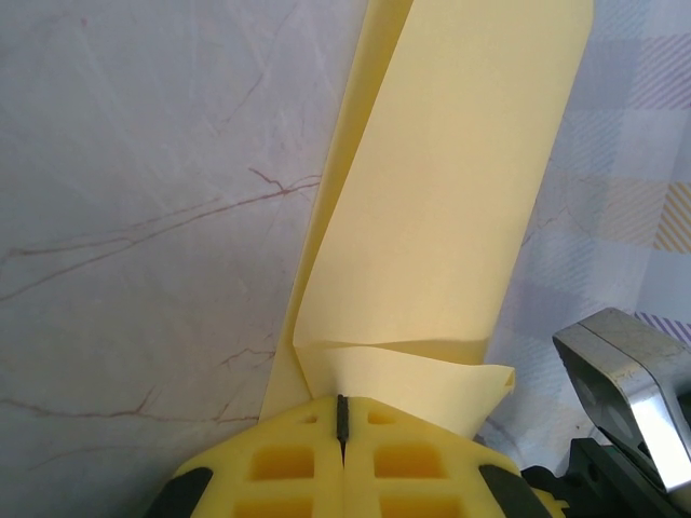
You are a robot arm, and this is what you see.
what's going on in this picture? a yellow gripper is at the end of a folded pale yellow sheet lying on a marble-look surface, with a checked cloth and a shiny metal part off to the right.
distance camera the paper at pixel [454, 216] 11.3 cm
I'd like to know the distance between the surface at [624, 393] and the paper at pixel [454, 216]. 7.4 cm
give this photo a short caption gripper at a folded yellow sheet
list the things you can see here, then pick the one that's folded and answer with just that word paper
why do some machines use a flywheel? a flywheel stores spinning energy so the machine runs more smoothly.
